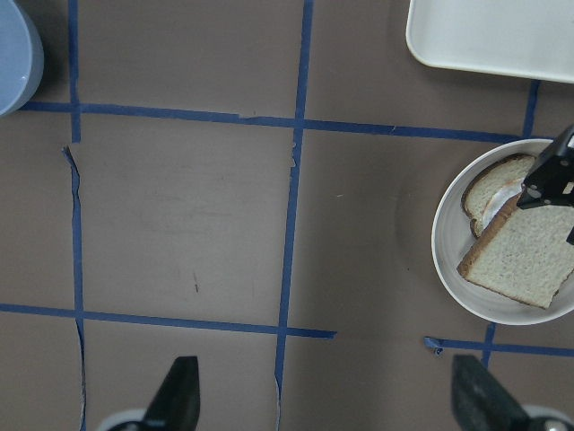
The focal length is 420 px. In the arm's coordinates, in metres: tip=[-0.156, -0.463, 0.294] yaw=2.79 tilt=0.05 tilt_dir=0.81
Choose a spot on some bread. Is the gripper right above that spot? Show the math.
Bread: at (513, 168)
Spot straight below the gripper: (307, 225)
Offset right in the image ~ 0.213 m
Offset up in the image ~ 0.060 m
Image right, in the arm's axes = (cos(yaw), sin(yaw)) = (cos(2.79), sin(2.79)) = (-0.939, 0.344)
Image up, in the arm's axes = (-sin(yaw), cos(yaw)) = (-0.344, -0.939)
Move = offset right * image right + offset up * image up = 0.213 * (-0.939, 0.344) + 0.060 * (-0.344, -0.939) = (-0.221, 0.017) m
New position = tip + move = (-0.156, -0.463) + (-0.221, 0.017) = (-0.377, -0.446) m
Distance to move = sqrt((-0.221)**2 + 0.017**2) = 0.222 m
Lined up (within 0.02 m)? 0.222 >= 0.02, so no
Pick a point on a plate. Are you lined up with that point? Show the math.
Plate: at (451, 240)
Spot straight below the gripper: (307, 225)
Offset right in the image ~ 0.158 m
Offset up in the image ~ -0.018 m
Image right, in the arm's axes = (cos(yaw), sin(yaw)) = (cos(2.79), sin(2.79)) = (-0.939, 0.344)
Image up, in the arm's axes = (-sin(yaw), cos(yaw)) = (-0.344, -0.939)
Move = offset right * image right + offset up * image up = 0.158 * (-0.939, 0.344) + (-0.018) * (-0.344, -0.939) = (-0.142, 0.071) m
New position = tip + move = (-0.156, -0.463) + (-0.142, 0.071) = (-0.298, -0.392) m
Distance to move = sqrt((-0.142)**2 + 0.071**2) = 0.159 m
Lined up (within 0.02 m)? 0.159 >= 0.02, so no
